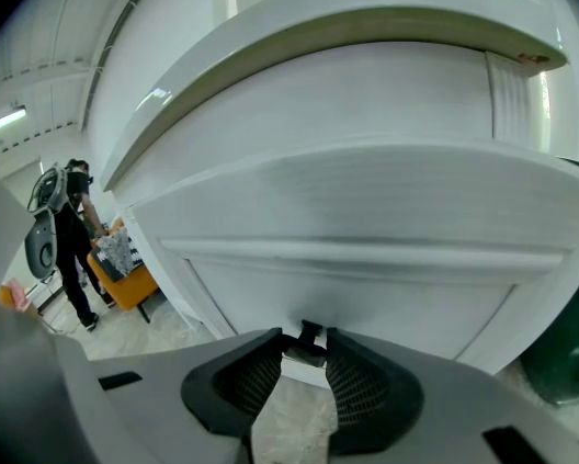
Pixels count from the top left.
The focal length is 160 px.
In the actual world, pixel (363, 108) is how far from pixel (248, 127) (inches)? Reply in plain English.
roughly 4.7 in
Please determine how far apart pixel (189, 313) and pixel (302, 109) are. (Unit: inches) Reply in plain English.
I'd say 31.5 in.
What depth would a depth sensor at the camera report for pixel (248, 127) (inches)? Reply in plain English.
Roughly 6.7 in.
